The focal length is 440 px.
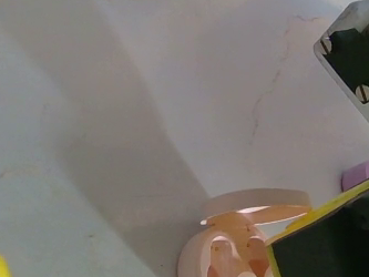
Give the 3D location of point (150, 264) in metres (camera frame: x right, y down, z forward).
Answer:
(-0.015, 0.055, 0.197)

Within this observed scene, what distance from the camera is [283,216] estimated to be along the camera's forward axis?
0.703ft

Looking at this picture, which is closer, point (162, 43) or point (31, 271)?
point (31, 271)

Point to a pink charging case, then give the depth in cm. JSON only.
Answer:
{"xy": [218, 275], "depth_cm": 19.7}

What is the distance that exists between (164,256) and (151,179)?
0.036m

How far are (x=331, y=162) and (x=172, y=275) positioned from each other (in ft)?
0.607

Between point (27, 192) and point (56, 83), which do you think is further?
point (56, 83)

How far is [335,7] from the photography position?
47.0 cm

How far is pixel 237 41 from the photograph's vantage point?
0.310 meters

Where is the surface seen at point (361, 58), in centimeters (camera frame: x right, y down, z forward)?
(5.3, -2.4, 12.4)

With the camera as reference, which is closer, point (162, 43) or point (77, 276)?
point (77, 276)

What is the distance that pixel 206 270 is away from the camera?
0.193 m

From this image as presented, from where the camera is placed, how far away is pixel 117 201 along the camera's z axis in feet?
0.647

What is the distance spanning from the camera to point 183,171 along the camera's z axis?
23.0 cm

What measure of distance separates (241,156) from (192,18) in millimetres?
97

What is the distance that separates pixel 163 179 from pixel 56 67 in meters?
0.073

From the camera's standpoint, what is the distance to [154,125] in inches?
8.99

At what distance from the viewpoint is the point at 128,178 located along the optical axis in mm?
205
